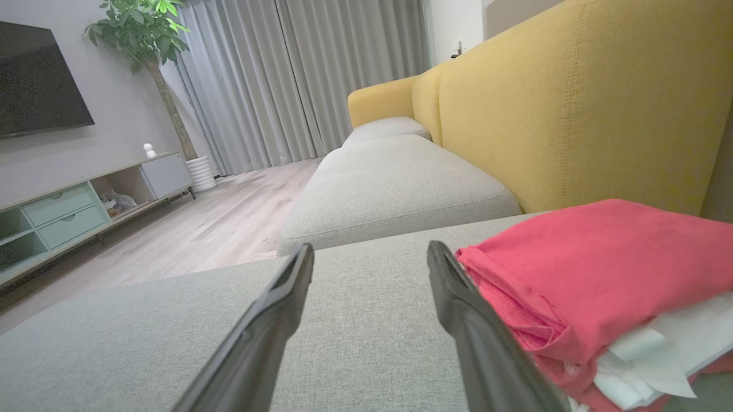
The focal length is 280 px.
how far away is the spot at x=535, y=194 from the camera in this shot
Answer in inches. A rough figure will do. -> Somewhere near 23 in.
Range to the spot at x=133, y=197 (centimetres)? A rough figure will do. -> It's roughly 237 cm from the lens.
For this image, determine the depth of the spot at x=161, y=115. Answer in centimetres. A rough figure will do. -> Estimated at 295 cm.
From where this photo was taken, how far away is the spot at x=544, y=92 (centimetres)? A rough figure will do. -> The depth is 49 cm.
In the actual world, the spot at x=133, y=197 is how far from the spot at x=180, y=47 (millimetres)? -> Roughly 1545 mm in a straight line.
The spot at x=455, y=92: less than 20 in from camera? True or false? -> False.
